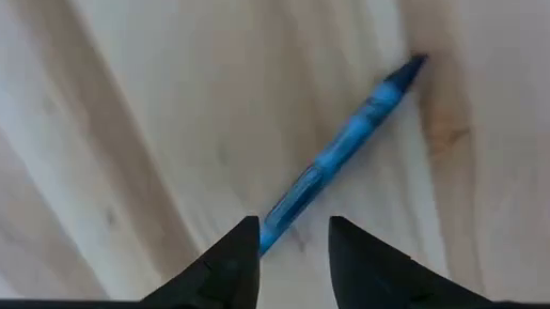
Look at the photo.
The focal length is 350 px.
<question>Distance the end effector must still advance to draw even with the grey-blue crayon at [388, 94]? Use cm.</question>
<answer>0.9</answer>
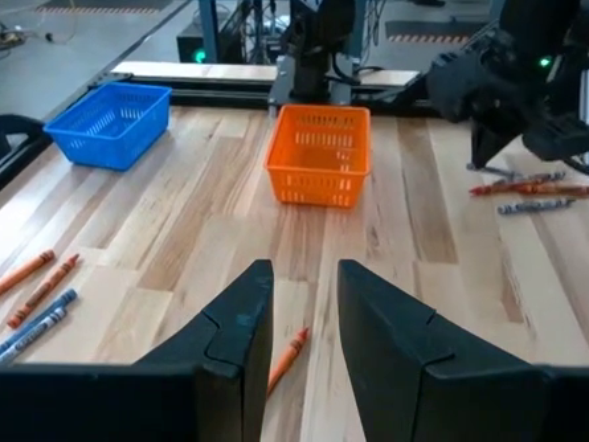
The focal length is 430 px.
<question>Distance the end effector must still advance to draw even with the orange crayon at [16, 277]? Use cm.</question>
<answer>26.9</answer>
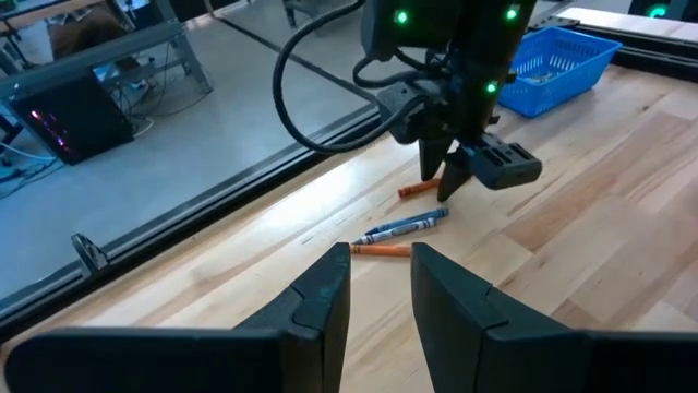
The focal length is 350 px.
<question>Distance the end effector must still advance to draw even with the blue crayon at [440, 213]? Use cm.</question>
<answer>25.2</answer>
